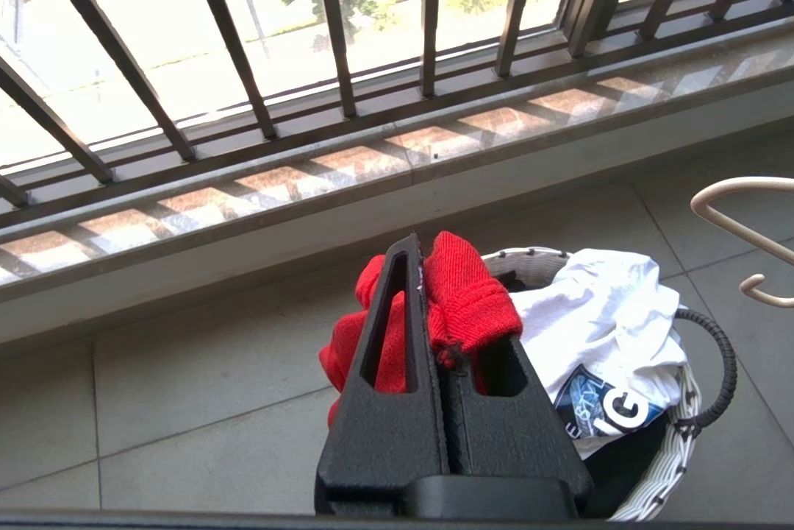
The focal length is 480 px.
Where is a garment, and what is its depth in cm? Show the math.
Pixel: (606, 354)
Opposite edges: (567, 262), (653, 419)
Size in the image = √((653 − 567)² + (419 − 262)²) = 179 px
True size ≈ 19.8 cm
Distance = focal length × true size / size in the image = 480 × 19.8 / 179 = 53.1 cm
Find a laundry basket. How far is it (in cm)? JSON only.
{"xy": [534, 262], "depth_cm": 62.6}
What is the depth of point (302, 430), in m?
0.86
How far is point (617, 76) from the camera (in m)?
0.79
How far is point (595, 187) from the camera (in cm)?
101.2
